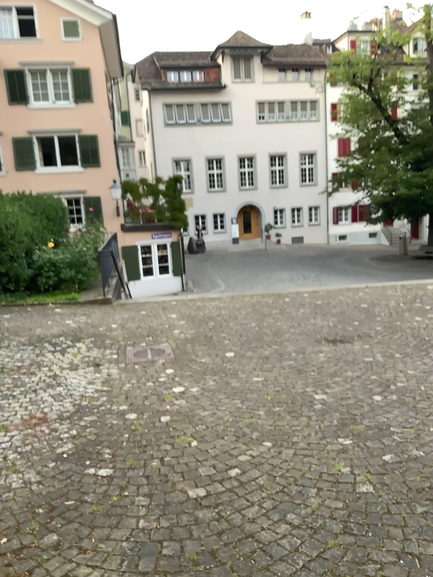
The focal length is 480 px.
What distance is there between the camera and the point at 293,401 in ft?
13.7

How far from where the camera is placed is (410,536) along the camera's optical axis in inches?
91.5

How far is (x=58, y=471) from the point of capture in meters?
3.16

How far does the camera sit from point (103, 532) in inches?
98.8

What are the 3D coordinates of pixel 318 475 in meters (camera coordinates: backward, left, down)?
(-2.93, -0.61, 1.14)

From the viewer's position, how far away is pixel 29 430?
3.83 metres

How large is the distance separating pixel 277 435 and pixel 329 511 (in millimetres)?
978

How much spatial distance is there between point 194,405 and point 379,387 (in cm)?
166

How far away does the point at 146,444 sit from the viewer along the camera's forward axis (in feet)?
11.5

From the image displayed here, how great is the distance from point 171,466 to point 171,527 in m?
0.64

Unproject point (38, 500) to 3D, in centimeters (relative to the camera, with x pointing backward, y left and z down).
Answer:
(-283, 105, 125)

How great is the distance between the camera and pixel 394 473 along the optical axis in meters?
2.90

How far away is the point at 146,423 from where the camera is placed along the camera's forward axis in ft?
12.8

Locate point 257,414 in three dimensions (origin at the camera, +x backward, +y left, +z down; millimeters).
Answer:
(-3926, -322, 1037)

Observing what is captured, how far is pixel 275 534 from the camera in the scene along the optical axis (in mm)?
2422
